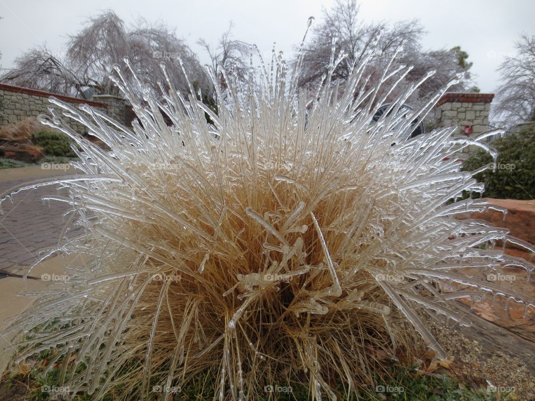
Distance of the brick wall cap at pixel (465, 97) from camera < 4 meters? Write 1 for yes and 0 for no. 0
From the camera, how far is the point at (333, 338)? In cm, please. 137.5 centimeters
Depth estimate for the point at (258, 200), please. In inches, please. 55.3 inches
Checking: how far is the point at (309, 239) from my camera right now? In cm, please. 142.3 centimeters
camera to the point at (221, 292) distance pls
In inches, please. 54.9 inches
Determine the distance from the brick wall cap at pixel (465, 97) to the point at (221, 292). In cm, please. 488.6 centimeters
